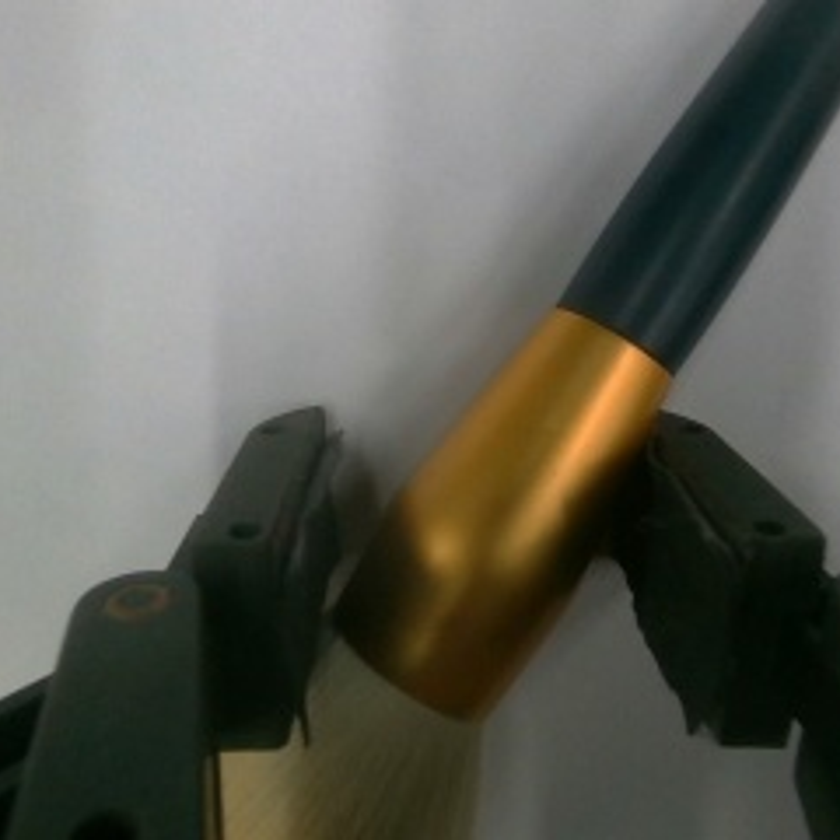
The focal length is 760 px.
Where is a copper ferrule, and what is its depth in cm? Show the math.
Pixel: (470, 568)
Endpoints: (392, 683), (622, 340)
Apparent size = sqrt((622 - 392)^2 + (683 - 340)^2) = 413 px
True size: about 4.6 cm
Distance = focal length * true size / apparent size = 760 * 4.6 / 413 = 8.5 cm
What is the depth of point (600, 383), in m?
0.09
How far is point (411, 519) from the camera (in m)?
0.08
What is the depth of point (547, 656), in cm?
11.1
